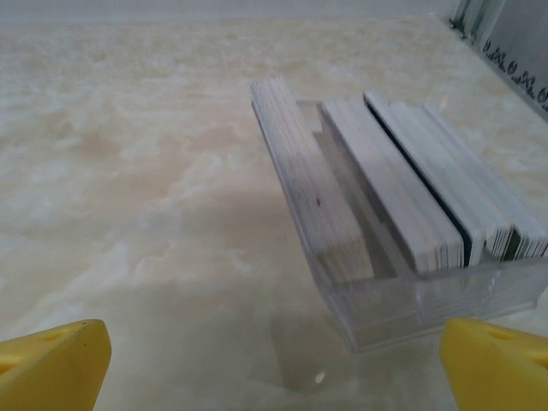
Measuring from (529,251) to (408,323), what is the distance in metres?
0.054

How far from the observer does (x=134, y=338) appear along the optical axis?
0.149m

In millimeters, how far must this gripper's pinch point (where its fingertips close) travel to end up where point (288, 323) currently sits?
64

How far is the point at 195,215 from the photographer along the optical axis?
0.643 ft

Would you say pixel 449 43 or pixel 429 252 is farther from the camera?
pixel 449 43

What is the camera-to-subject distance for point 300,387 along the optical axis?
0.450 feet

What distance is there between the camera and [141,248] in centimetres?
18.0

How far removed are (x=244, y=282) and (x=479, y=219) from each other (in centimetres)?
10.6

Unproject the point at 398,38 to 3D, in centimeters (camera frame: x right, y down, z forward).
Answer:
(13.4, -18.3, 35.9)

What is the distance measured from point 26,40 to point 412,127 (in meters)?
0.399

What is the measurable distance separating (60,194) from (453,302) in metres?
0.223

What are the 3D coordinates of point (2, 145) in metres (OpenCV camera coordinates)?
(-0.192, -0.045, 0.235)

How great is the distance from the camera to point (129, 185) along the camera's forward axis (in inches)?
8.33

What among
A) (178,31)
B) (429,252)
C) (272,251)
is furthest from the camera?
(178,31)

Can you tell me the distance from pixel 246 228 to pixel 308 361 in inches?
3.07

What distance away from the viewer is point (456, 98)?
282 millimetres

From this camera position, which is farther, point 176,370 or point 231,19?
point 231,19

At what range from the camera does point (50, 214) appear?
19.5 cm

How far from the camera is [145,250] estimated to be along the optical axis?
18.0cm

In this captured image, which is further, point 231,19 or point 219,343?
point 231,19

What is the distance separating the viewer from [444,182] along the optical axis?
13.0 centimetres

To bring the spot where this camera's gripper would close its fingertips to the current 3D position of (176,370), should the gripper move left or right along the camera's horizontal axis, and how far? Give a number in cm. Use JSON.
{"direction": "left", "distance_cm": 4.2}

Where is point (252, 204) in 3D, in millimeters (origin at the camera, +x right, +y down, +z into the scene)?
(-13, -3, 202)

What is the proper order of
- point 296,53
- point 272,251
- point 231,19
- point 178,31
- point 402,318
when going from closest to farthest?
point 402,318 → point 272,251 → point 296,53 → point 178,31 → point 231,19

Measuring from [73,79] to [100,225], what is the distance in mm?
182

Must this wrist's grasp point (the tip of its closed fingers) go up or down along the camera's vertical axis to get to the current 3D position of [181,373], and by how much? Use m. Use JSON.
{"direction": "down", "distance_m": 0.034}

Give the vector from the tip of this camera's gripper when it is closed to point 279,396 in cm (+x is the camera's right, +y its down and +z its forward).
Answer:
(0.2, 4.0, 4.1)
